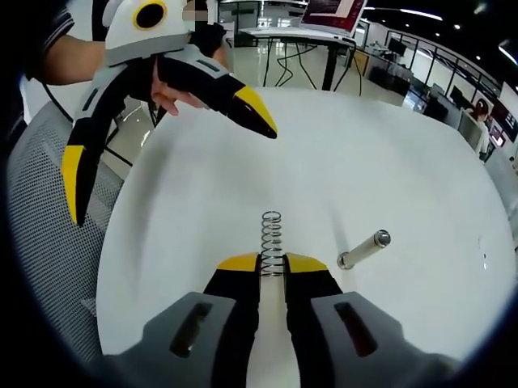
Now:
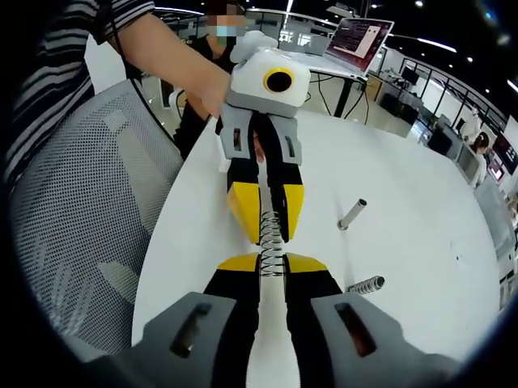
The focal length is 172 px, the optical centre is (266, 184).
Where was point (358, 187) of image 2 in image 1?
[367, 181]
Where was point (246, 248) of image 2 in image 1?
hidden
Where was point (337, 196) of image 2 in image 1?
[339, 202]
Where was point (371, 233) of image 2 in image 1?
[393, 254]
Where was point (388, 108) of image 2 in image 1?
[377, 81]
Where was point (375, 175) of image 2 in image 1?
[386, 157]
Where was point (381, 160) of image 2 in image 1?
[389, 136]
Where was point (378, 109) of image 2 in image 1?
[367, 83]
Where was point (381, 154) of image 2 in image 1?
[387, 128]
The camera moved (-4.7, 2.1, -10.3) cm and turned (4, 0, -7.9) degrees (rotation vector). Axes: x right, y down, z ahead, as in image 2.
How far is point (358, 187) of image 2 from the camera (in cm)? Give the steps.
Same point in image 1: (367, 181)
Lens distortion: too large to triangulate
Depth by eye ≈ 29.7 cm
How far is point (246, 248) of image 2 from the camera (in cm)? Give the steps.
Same point in image 1: hidden, so can't triangulate
Depth by eye ≈ 19.1 cm
